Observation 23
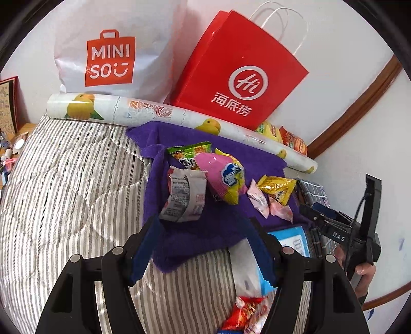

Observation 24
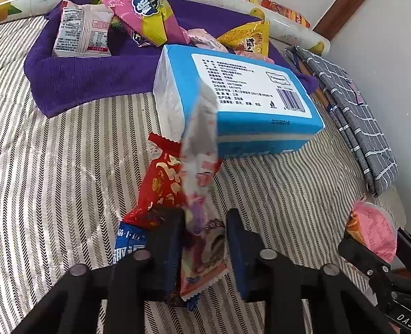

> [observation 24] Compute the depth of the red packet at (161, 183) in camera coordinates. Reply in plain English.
The depth is 13 cm.
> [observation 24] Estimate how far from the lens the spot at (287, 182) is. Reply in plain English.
I'd say 21 cm.
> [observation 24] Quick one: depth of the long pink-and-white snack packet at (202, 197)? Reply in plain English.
The depth is 11 cm.
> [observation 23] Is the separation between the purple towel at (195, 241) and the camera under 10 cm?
no
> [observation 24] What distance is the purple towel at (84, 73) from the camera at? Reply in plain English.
It's about 15 cm away.
